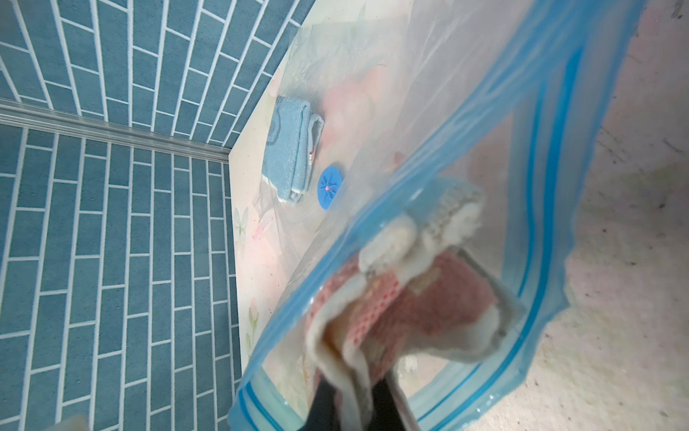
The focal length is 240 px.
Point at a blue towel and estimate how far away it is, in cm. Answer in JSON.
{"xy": [295, 124], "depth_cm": 37.2}
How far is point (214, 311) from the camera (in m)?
0.611
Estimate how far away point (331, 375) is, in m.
0.076
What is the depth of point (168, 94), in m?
0.525
